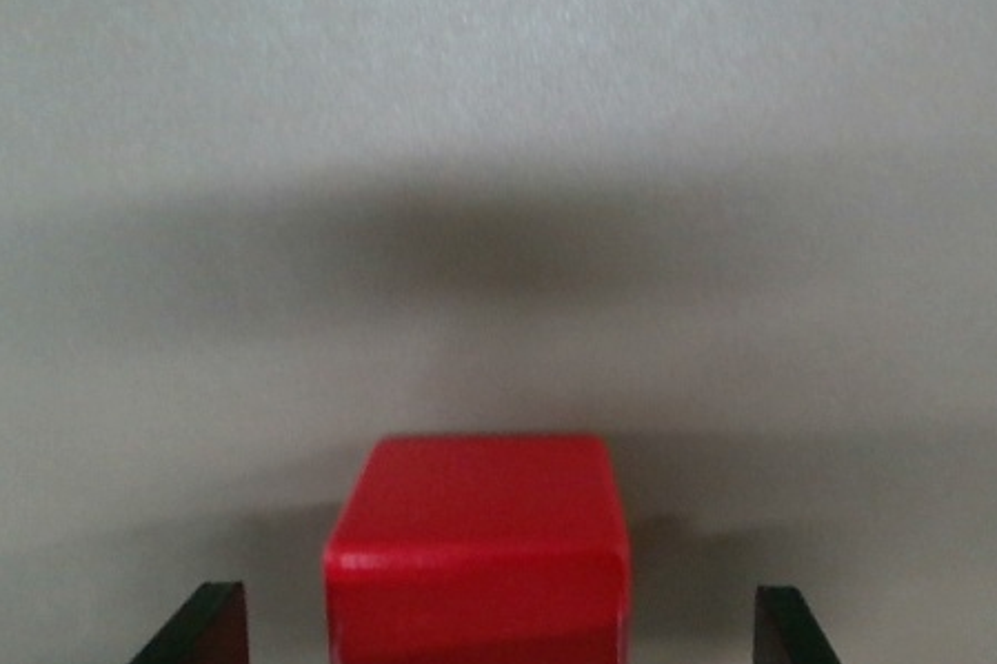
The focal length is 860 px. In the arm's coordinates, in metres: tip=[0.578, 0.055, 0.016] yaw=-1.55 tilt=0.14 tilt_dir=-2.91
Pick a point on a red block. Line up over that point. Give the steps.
Red block: pixel (480, 618)
Spot straight below the gripper: (503, 605)
Offset right in the picture ≈ -0.003 m
Offset up in the picture ≈ 0.012 m
Picture right, in the arm's axes = (cos(yaw), sin(yaw)) = (cos(-1.55), sin(-1.55)) = (0.021, -1.000)
Picture up, in the arm's axes = (-sin(yaw), cos(yaw)) = (1.000, 0.021)
Move = offset right × picture right + offset up × picture up = -0.003 × (0.021, -1.000) + 0.012 × (1.000, 0.021) = (0.012, 0.003) m
New position = tip + move = (0.578, 0.055) + (0.012, 0.003) = (0.590, 0.058) m
Distance to move = √(0.012² + 0.003²) = 0.012 m
Already lined up (within 0.02 m)? 0.012 < 0.02, so yes
